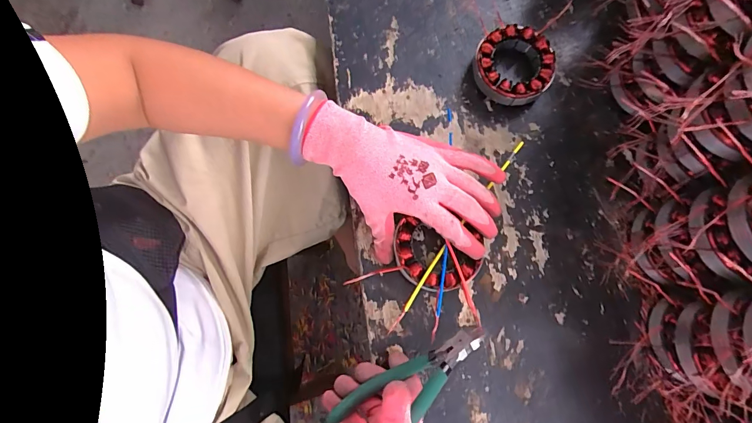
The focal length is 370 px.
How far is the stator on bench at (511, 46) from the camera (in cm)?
42.3
